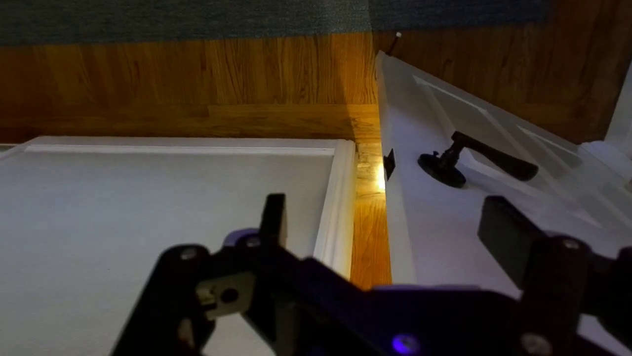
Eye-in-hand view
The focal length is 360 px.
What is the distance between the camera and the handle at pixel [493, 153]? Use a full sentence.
The z-distance from the camera to the handle at pixel [493, 153] is 0.450 meters.
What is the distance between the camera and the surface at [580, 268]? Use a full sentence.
The z-distance from the camera to the surface at [580, 268] is 0.098 meters.
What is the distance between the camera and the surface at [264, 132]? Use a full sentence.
The z-distance from the camera to the surface at [264, 132] is 1.553 meters.
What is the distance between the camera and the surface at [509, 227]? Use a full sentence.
The z-distance from the camera to the surface at [509, 227] is 0.138 meters.
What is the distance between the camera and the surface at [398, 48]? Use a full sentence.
The z-distance from the camera to the surface at [398, 48] is 1.287 meters.
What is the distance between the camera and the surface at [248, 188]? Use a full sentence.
The z-distance from the camera to the surface at [248, 188] is 1.181 meters.
